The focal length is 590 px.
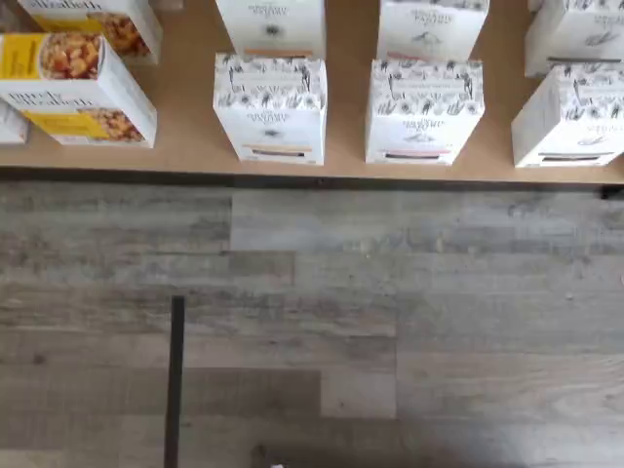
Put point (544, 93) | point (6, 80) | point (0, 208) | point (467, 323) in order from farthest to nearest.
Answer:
point (0, 208)
point (467, 323)
point (544, 93)
point (6, 80)

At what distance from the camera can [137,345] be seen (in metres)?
0.850

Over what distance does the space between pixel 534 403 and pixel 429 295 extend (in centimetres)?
20.2

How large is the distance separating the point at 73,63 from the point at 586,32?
0.614 meters

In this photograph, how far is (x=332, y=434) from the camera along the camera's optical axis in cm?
81.7

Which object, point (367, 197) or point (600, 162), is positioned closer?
point (600, 162)

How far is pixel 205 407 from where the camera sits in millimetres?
831

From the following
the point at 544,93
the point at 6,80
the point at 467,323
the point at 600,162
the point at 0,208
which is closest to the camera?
the point at 6,80

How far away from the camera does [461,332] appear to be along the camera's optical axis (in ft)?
2.750

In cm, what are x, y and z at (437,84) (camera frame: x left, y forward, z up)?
(-12.7, 64.3, 17.5)

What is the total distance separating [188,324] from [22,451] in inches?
11.25

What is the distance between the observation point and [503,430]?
0.811m

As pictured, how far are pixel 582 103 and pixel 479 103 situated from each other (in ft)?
0.357

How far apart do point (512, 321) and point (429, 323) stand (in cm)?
11.7

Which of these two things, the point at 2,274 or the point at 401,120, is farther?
the point at 2,274

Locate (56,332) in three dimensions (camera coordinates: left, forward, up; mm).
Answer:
(383, 858, -128)

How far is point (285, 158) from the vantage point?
79.7 centimetres

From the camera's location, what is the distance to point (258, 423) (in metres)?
0.824

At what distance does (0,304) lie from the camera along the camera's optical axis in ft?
2.848

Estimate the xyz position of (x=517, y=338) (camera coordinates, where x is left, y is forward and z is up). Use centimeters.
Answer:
(-27.8, 83.5, -13.3)

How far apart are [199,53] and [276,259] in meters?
0.319

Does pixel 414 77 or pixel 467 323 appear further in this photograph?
pixel 467 323

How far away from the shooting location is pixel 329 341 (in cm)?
84.2
